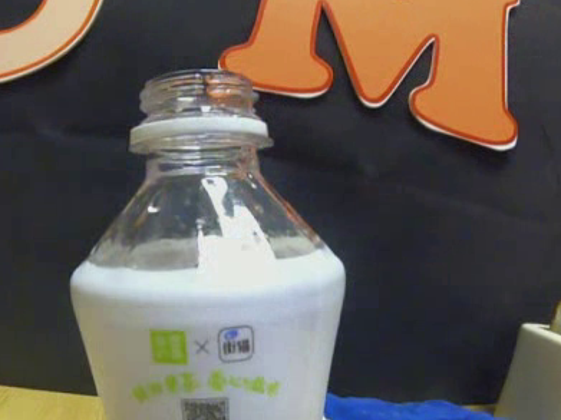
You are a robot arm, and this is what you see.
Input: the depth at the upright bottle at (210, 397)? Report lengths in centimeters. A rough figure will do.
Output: 7 centimetres
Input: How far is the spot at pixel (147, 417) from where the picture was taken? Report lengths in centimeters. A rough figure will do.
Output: 7 centimetres
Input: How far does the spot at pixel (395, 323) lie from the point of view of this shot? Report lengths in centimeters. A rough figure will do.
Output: 49 centimetres
